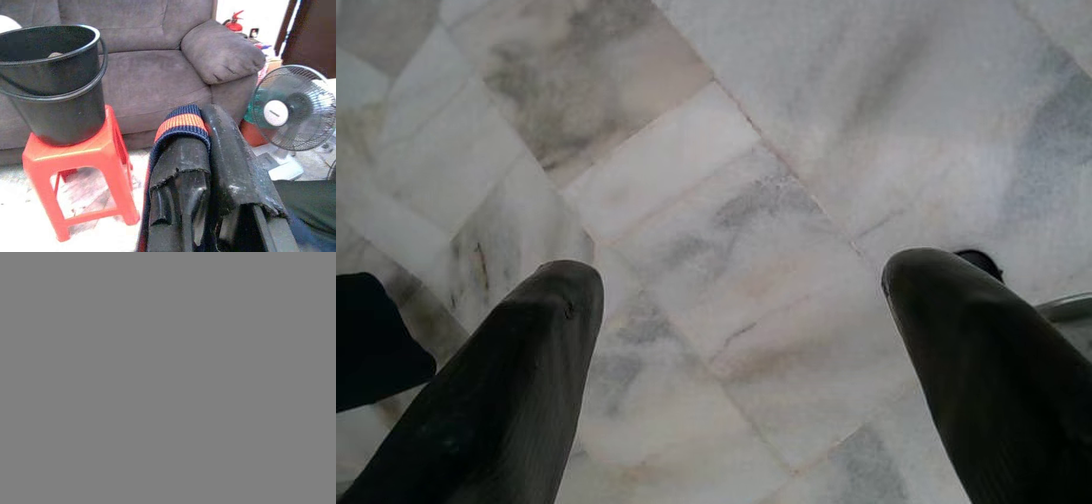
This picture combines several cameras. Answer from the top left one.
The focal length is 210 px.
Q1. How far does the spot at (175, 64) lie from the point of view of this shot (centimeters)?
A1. I'd estimate 106.0 cm.

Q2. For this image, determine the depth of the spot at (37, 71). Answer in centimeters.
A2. Depth: 44.7 cm.

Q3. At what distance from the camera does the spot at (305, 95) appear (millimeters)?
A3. 820 mm.

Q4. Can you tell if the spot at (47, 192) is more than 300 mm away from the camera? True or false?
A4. True

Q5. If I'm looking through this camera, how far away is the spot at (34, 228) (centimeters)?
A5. Close to 86.9 cm.

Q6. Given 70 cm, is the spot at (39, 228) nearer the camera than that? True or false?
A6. False

